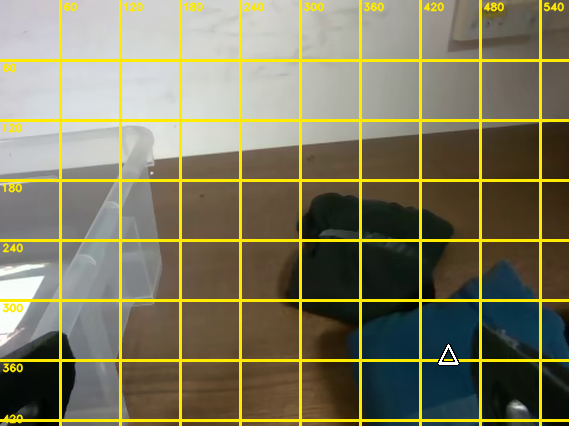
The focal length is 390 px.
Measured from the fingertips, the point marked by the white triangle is 16 cm away.
